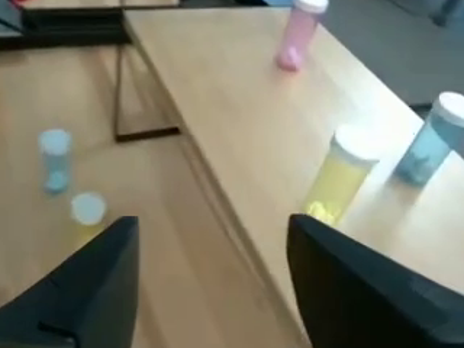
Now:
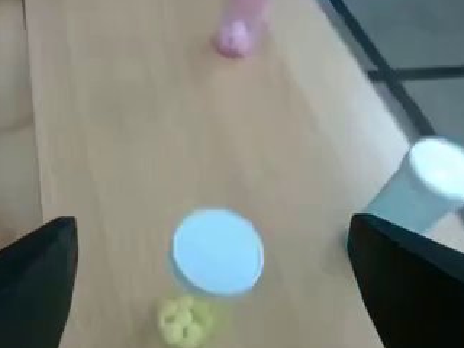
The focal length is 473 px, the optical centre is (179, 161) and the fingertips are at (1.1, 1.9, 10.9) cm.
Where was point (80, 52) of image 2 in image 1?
[194, 73]
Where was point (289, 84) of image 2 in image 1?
[332, 86]
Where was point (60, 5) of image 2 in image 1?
[164, 43]
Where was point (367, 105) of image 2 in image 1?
[386, 97]
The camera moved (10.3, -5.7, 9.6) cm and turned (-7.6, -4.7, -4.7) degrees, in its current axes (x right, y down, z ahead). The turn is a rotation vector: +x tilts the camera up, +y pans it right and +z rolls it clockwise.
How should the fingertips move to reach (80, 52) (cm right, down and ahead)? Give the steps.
Same point in image 1: (194, 73)
Lens distortion: small
Corrected for the turn = (194, 73) rotated by (7.6, 4.7, 4.7) degrees = (244, 8)
Parallax in x = 244 − 80 = 164 px
Pixels from centre = 244 − 179 = 65 px
Depth = (focal length × move right − pixels from centre × move ahead) / parallax = (473 × 10.3 − 65 × 9.6) / 164 = (4871.9 − 624) / 164 = 4247.9 / 164 = 25.9 cm
Right of the camera = (x − centre x) × depth / focal length = (80 − 179) × 25.9 / 473 = -5.4 cm
Down from the camera = (y − centre y) × depth / focal length = (52 − 161) × 25.9 / 473 = -6.0 cm
From the fingertips = (right, down, depth) − fingertips = (-5.4, -6.0, 25.9) − (1.1, 1.9, 10.9) = (-6.5, -7.9, 15.0) cm
If I closed now, would that point be between the fingertips? no
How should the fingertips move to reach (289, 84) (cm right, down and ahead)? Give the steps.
Same point in image 1: (332, 86)
Lens distortion: small
Corrected for the turn = (332, 86) rotated by (7.6, 4.7, 4.7) degrees = (390, 32)
Parallax in x = 390 − 289 = 101 px
Pixels from centre = 390 − 179 = 211 px
Depth = (focal length × move right − pixels from centre × move ahead) / parallax = (473 × 10.3 − 211 × 9.6) / 101 = (4871.9 − 2025.6) / 101 = 2846.3 / 101 = 28.2 cm
Right of the camera = (x − centre x) × depth / focal length = (289 − 179) × 28.2 / 473 = 6.6 cm
Down from the camera = (y − centre y) × depth / focal length = (84 − 161) × 28.2 / 473 = -4.6 cm
From the fingertips = (right, down, depth) − fingertips = (6.6, -4.6, 28.2) − (1.1, 1.9, 10.9) = (5.5, -6.5, 17.3) cm
If I closed now, would that point be between the fingertips? no
